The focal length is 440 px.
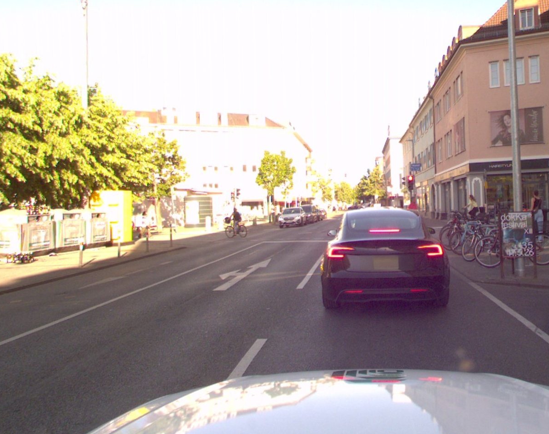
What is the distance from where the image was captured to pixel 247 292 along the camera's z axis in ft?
26.9

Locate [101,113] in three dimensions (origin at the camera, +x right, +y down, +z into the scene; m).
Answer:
(-7.46, -4.66, 21.81)

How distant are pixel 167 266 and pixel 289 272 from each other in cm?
461

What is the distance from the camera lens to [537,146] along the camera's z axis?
23197 millimetres

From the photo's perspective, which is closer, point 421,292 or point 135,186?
point 421,292

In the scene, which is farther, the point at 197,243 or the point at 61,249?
the point at 197,243

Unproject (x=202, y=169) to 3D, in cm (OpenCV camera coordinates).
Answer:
(-1187, -856, 8357)

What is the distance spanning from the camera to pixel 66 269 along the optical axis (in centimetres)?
1403

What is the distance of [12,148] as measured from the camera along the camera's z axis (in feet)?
53.4

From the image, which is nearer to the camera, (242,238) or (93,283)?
(93,283)

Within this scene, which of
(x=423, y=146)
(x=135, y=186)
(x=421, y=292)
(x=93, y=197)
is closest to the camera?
(x=421, y=292)

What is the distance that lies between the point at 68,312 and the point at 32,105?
12069 mm

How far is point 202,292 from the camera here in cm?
838

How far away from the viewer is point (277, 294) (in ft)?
25.6

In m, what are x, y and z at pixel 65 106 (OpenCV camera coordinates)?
(-8.47, -4.64, 20.70)

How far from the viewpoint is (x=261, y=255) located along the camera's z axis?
14.5 meters

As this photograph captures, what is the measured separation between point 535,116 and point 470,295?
21.6m

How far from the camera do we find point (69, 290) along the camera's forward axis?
10.4m

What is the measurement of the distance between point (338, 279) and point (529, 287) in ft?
12.4

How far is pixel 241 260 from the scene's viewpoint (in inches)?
526

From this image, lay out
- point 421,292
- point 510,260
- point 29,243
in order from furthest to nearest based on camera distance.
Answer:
point 29,243 → point 510,260 → point 421,292

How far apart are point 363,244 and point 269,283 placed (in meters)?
3.53

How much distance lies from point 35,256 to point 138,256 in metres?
3.31
